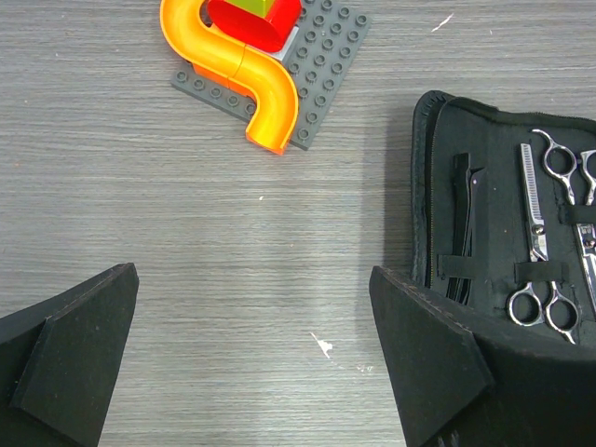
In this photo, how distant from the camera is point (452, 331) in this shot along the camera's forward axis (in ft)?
0.30

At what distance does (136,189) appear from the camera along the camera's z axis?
1.053 feet

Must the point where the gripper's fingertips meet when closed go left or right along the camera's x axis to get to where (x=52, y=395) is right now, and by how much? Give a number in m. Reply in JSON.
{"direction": "left", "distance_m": 0.037}

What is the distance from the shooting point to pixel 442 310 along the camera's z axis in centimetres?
10.2

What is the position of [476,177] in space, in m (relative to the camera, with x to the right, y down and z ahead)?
(0.127, -0.033, 0.301)

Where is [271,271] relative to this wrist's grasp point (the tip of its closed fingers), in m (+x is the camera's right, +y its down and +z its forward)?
(-0.004, 0.020, 0.173)

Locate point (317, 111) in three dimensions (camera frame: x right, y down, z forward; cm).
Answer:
(1.5, -9.2, 33.3)

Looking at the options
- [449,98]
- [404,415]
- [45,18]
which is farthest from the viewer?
[45,18]

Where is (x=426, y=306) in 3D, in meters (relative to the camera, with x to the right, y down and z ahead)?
(0.032, 0.021, 0.105)

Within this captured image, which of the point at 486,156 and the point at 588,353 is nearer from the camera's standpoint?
the point at 588,353

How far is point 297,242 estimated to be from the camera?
0.33 meters

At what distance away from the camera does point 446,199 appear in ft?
1.01

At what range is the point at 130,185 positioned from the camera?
1.053 feet

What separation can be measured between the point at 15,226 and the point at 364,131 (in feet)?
0.98

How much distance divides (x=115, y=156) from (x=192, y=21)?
12.5cm

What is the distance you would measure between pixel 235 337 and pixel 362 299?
0.10 meters

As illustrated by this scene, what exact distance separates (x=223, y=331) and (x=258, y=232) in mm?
84

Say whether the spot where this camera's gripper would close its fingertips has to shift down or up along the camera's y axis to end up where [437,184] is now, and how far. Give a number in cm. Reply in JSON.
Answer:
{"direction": "up", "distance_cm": 4.7}

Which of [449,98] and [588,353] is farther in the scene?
[449,98]

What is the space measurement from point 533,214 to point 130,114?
0.34 m

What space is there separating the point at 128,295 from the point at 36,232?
23.4 centimetres

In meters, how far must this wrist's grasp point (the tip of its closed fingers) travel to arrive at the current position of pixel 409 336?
0.06

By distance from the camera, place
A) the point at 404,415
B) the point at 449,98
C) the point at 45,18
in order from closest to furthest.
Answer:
the point at 404,415 → the point at 449,98 → the point at 45,18

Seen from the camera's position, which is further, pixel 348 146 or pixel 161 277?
pixel 348 146

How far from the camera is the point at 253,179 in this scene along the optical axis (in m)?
0.33

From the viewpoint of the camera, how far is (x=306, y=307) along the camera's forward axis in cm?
32.1

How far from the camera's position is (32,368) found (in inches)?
3.01
